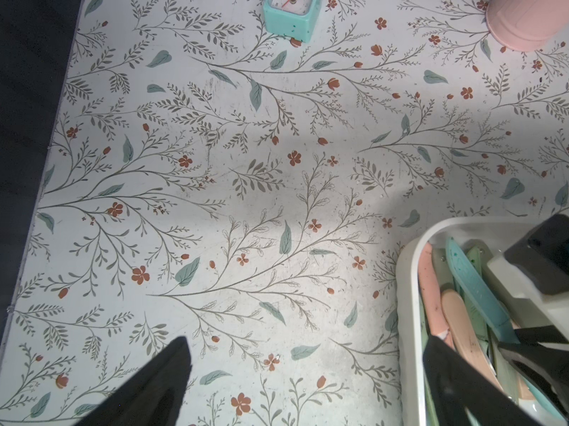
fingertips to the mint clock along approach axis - 288 mm.
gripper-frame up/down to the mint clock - Up: 155 mm.
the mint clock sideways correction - Left: 15 mm.
